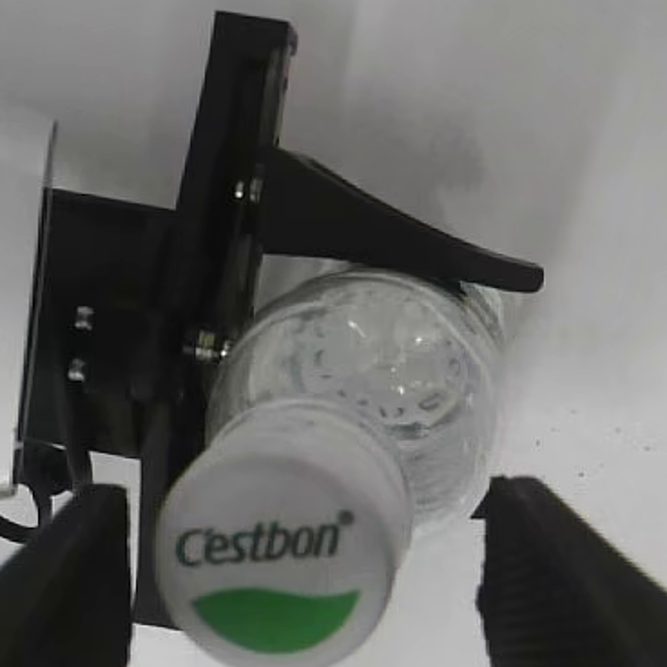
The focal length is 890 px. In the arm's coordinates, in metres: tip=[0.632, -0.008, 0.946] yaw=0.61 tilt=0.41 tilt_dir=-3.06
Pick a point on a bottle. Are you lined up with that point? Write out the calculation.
Bottle: pixel (299, 492)
Spot straight below the gripper: (431, 398)
Offset right in the picture ≈ 0.012 m (measured parallel to the ground, though from here the point appears left of the landing spot)
Offset up in the picture ≈ 0.022 m (measured parallel to the ground, though from here the point appears below the landing spot)
Picture right, in the arm's axes = (cos(yaw), sin(yaw)) = (cos(0.61), sin(0.61)) = (0.820, 0.573)
Picture up, in the arm's axes = (-sin(yaw), cos(yaw)) = (-0.573, 0.820)
Move = offset right × picture right + offset up × picture up = 0.012 × (0.820, 0.573) + 0.022 × (-0.573, 0.820) = (-0.003, 0.025) m
New position = tip + move = (0.632, -0.008) + (-0.003, 0.025) = (0.629, 0.017) m
Distance to move = √((-0.003)² + 0.025²) = 0.025 m
Lined up (within 0.02 m)? 0.025 ≥ 0.02, so no
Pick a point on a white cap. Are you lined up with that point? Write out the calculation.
White cap: pixel (283, 533)
Spot straight below the gripper: (431, 398)
Offset right in the picture ≈ 0.010 m (measured parallel to the ground, though from here the point appears left of the landing spot)
Offset up in the picture ≈ 0.018 m (measured parallel to the ground, though from here the point appears below the landing spot)
Picture right, in the arm's axes = (cos(yaw), sin(yaw)) = (cos(0.61), sin(0.61)) = (0.820, 0.573)
Picture up, in the arm's axes = (-sin(yaw), cos(yaw)) = (-0.573, 0.820)
Move = offset right × picture right + offset up × picture up = 0.010 × (0.820, 0.573) + 0.018 × (-0.573, 0.820) = (-0.002, 0.020) m
New position = tip + move = (0.632, -0.008) + (-0.002, 0.020) = (0.630, 0.012) m
Distance to move = √((-0.002)² + 0.020²) = 0.02010 m
Lined up (within 0.02 m)? 0.02010 ≥ 0.02, so no
